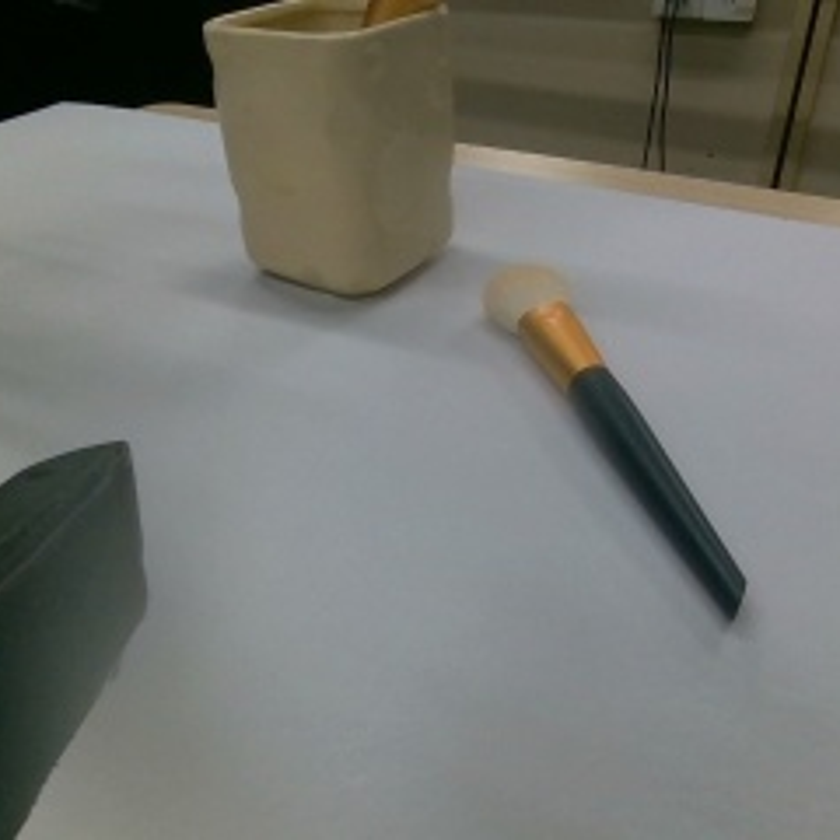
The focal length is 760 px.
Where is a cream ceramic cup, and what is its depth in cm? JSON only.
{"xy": [330, 89], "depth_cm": 27.8}
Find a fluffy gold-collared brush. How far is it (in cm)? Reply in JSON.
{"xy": [526, 295], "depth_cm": 29.9}
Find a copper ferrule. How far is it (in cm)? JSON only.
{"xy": [554, 334], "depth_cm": 27.9}
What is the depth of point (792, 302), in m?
0.322
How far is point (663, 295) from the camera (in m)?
0.332
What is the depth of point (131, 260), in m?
0.384
